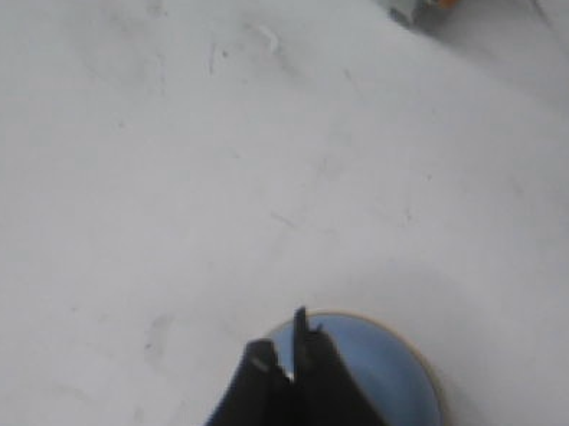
Query: what depth is the surface at (326, 278) at
(Unit: m)
Result: 0.225
Query: For this image, determine the depth of the surface at (196, 336). (Unit: m)
Result: 0.223
Query: Are the camera and the surface at (54, 331) separated by more than 0.34 metres? Yes or no?
Result: no
Query: What's the camera depth reading for the surface at (542, 205)? (Unit: m)
Result: 0.227
